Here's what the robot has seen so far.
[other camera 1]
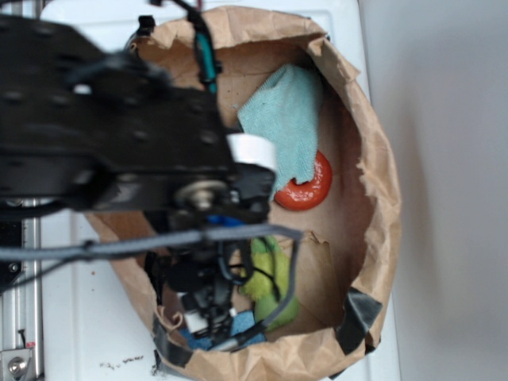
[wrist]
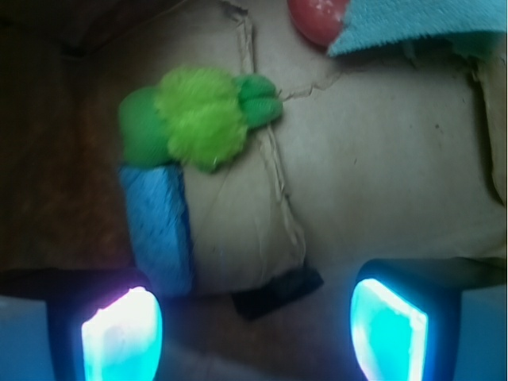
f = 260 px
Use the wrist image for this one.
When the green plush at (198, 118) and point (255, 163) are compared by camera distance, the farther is point (255, 163).
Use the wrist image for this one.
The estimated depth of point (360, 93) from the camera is 142 mm.
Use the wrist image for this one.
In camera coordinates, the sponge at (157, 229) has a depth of 147 mm.
